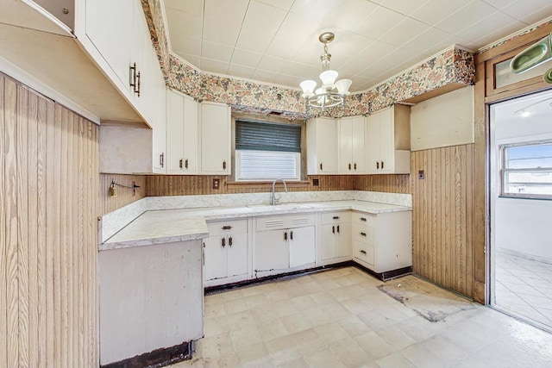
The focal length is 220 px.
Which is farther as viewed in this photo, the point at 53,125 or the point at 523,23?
the point at 523,23

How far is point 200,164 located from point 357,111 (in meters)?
2.45

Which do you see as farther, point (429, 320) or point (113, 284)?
point (429, 320)

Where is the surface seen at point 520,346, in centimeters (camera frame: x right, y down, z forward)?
(185, 123, 168)

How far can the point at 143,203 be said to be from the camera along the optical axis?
8.56ft

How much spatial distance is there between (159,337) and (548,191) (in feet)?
17.9

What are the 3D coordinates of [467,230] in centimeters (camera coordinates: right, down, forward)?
(206, 50, 239)

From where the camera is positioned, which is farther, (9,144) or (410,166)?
(410,166)

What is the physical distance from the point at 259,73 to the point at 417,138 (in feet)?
7.34

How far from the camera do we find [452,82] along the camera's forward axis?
226 centimetres

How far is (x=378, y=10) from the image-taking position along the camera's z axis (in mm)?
1761

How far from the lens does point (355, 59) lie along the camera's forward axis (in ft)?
8.21

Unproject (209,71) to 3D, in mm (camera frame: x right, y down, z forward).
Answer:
(-823, -1391, 2727)

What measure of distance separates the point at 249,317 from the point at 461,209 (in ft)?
8.23

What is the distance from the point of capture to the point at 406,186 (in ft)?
10.1

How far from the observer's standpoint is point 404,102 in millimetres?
2918

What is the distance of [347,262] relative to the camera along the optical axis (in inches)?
127

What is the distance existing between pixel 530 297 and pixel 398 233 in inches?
53.2

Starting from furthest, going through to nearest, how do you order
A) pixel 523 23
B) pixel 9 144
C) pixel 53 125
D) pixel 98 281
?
pixel 523 23, pixel 98 281, pixel 53 125, pixel 9 144

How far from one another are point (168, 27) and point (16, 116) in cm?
155

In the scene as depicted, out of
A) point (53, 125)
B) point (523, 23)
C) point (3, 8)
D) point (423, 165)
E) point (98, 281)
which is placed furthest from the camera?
point (423, 165)

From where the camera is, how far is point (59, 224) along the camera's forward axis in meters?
1.10

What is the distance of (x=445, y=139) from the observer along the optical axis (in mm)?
2588
